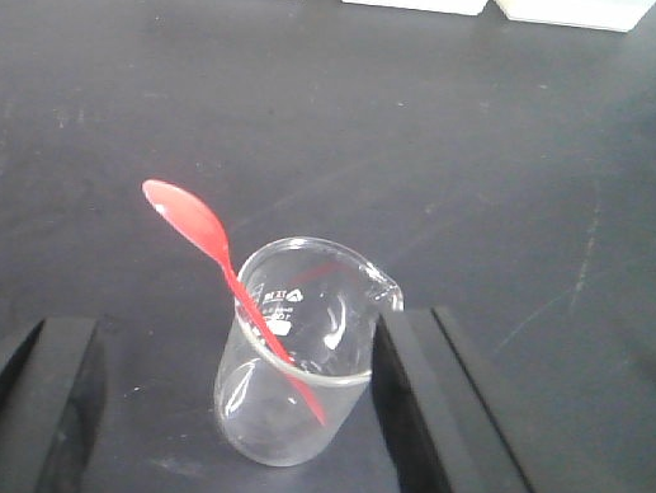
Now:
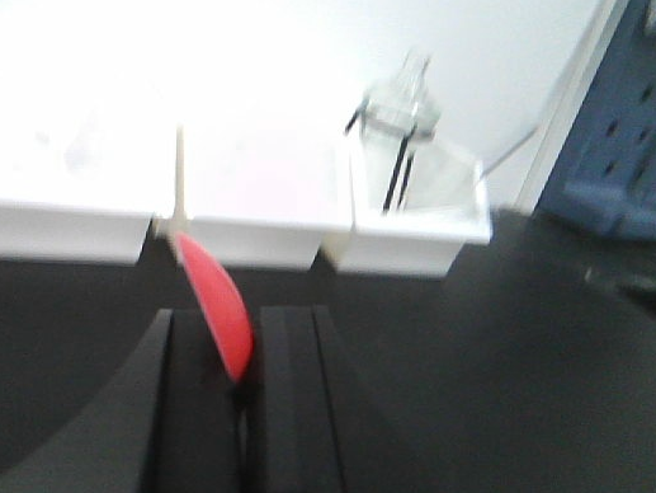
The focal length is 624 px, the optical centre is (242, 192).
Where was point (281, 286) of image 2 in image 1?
[447, 28]
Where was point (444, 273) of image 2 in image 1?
[632, 25]
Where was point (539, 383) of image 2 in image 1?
out of view
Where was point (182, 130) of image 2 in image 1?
out of view
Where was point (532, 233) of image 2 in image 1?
out of view
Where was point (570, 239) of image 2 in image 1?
out of view
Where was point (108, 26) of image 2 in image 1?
out of view
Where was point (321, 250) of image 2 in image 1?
out of view
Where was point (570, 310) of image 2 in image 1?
out of view
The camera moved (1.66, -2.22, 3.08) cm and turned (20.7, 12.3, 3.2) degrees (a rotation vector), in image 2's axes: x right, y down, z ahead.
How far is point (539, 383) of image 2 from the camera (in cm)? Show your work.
Same point in image 1: out of view, so can't triangulate
Estimated depth: about 48.6 cm
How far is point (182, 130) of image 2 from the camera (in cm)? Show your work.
Same point in image 1: out of view, so can't triangulate
Estimated depth: about 49.1 cm
